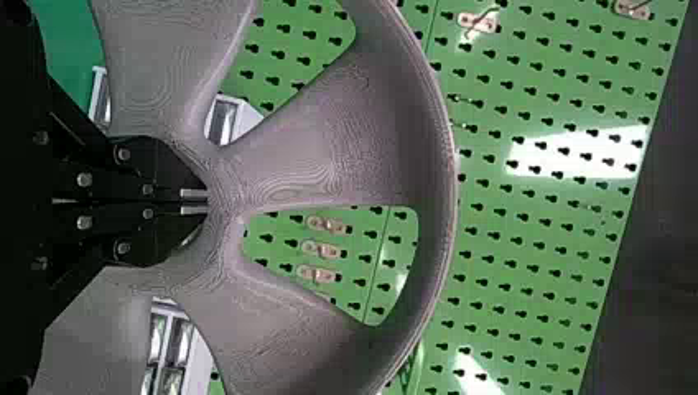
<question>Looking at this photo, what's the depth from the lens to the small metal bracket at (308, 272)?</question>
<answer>70.1 cm</answer>
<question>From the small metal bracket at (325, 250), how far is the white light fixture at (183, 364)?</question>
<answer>30.2 cm</answer>
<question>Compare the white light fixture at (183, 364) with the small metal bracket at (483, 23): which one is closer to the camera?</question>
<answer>The white light fixture</answer>
